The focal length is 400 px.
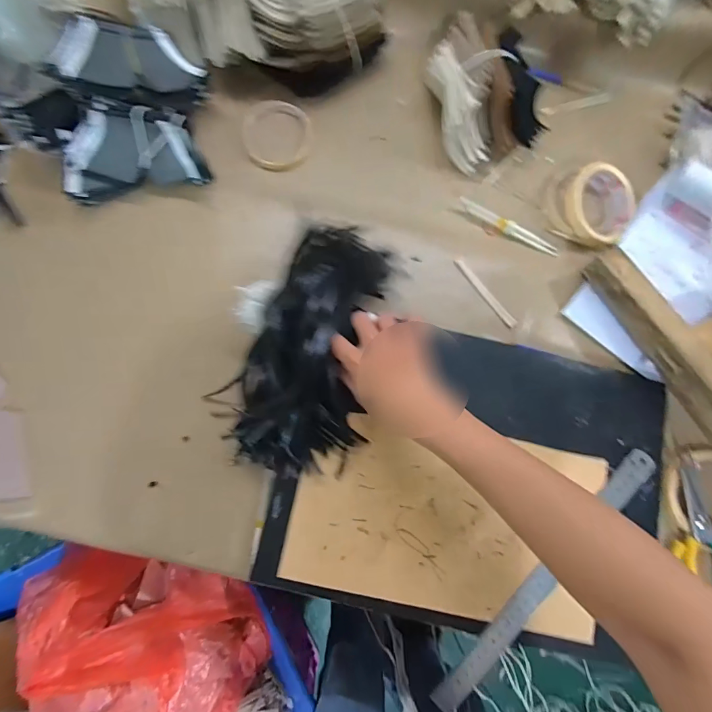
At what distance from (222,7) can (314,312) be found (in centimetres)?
36.4

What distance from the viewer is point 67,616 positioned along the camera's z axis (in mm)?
463

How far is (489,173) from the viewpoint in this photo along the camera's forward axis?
51.0cm

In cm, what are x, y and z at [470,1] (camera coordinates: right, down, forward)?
(14.3, -44.2, 50.4)

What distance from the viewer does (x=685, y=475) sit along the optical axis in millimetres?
433

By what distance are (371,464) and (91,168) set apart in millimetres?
447

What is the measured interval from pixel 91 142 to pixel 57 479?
1.245 feet

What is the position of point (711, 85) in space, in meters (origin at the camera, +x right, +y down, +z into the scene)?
(0.473, -0.360, 0.536)

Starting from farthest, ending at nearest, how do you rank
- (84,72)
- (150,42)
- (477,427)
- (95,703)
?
(95,703) → (150,42) → (84,72) → (477,427)

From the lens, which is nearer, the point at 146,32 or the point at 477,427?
the point at 477,427

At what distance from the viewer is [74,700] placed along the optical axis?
1.675 feet

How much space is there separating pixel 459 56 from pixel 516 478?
0.46m

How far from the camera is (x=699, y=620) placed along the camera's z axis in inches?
8.19

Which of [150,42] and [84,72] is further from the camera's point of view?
[150,42]

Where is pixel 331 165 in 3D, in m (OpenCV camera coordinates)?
(-0.030, -0.234, 0.495)

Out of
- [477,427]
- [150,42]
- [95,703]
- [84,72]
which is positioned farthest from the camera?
[95,703]

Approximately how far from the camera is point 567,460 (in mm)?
421

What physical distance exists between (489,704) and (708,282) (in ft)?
3.65

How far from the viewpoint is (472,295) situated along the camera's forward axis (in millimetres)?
476

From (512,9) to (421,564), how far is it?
24.40 inches

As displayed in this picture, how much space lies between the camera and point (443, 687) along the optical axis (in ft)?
1.24

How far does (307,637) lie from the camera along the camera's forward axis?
102.7 centimetres

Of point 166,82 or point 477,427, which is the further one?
point 166,82
